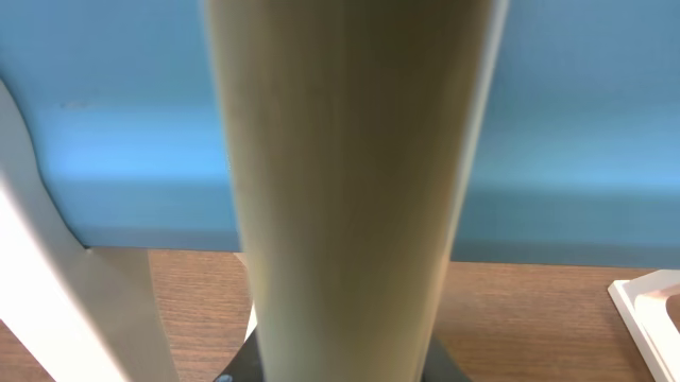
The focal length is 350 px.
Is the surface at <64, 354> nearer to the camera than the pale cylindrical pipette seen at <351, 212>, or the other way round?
the pale cylindrical pipette seen at <351, 212>
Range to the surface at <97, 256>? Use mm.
77 mm
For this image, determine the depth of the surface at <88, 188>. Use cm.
6.2 cm
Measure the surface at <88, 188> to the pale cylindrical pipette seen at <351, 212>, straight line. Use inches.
1.9 in
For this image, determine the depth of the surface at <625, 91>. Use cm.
5.1 cm
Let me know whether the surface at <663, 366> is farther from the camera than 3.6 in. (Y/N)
Y
